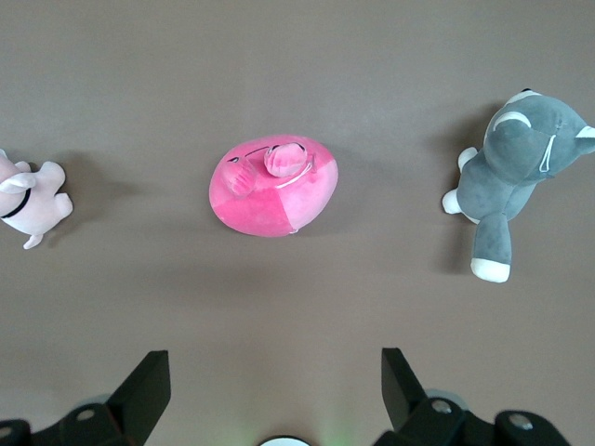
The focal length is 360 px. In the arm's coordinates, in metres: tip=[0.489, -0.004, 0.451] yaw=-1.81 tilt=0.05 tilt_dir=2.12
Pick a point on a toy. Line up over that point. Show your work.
Toy: at (273, 181)
Spot straight below the gripper: (298, 228)
Error right in the picture ~ -0.028 m
Error up in the picture ~ 0.069 m
Picture right, in the arm's axes = (cos(yaw), sin(yaw)) = (cos(-1.81), sin(-1.81)) = (-0.237, -0.972)
Picture up, in the arm's axes = (-sin(yaw), cos(yaw)) = (0.972, -0.237)
Move = error right * picture right + error up * picture up = -0.028 * (-0.237, -0.972) + 0.069 * (0.972, -0.237) = (0.074, 0.011) m
Goal = tip + move = (0.489, -0.004) + (0.074, 0.011) = (0.563, 0.007) m
Distance to move = sqrt(0.074**2 + 0.011**2) = 0.075 m
Lined up before the move (within 0.02 m)? 0.075 >= 0.02, so no
